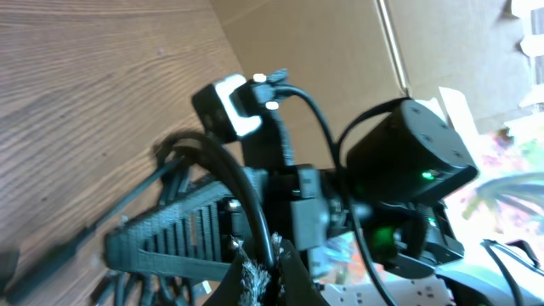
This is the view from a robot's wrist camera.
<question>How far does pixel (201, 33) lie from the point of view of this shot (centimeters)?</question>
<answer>About 70.9 centimeters</answer>
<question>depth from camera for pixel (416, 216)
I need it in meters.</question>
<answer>About 0.218 meters</answer>
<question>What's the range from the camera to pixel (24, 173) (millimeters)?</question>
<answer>About 289 millimeters</answer>
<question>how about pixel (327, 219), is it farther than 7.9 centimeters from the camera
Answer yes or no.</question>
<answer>Yes</answer>
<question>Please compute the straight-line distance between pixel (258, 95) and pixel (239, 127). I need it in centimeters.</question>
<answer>About 2.4 centimeters</answer>
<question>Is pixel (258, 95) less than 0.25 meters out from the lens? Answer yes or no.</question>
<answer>Yes</answer>
